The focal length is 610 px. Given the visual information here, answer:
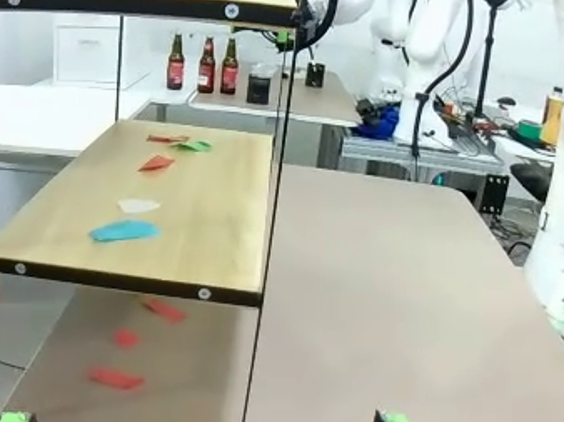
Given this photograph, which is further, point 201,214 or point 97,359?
point 97,359

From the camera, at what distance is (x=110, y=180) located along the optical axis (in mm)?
534

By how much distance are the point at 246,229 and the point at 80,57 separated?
180.9 centimetres

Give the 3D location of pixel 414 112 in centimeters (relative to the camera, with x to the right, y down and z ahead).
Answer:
(47.5, -35.0, 211.1)

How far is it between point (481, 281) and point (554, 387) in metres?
0.240

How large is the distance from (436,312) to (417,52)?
1569 mm

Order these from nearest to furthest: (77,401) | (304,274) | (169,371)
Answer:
1. (77,401)
2. (169,371)
3. (304,274)

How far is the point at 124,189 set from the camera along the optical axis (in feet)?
1.709

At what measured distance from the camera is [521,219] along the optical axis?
3578 mm

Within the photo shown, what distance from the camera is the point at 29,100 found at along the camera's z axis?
4.854ft

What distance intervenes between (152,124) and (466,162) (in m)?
1.601

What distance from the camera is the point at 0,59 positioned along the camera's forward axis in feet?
7.812

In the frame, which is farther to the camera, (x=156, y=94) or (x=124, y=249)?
(x=156, y=94)

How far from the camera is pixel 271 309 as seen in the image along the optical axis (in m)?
0.681

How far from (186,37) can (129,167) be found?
1755 millimetres

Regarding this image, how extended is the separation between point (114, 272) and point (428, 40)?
1.942 meters

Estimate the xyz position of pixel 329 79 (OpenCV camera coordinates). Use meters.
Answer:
(0.223, -0.595, 2.705)

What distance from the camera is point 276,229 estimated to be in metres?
0.888

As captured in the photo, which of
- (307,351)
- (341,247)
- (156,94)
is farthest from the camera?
(156,94)

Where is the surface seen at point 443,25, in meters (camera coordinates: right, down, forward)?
(0.603, -0.679, 2.119)

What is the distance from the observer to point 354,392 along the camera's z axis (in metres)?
0.558

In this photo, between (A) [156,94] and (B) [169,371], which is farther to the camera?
(A) [156,94]

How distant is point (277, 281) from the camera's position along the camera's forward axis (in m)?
0.744
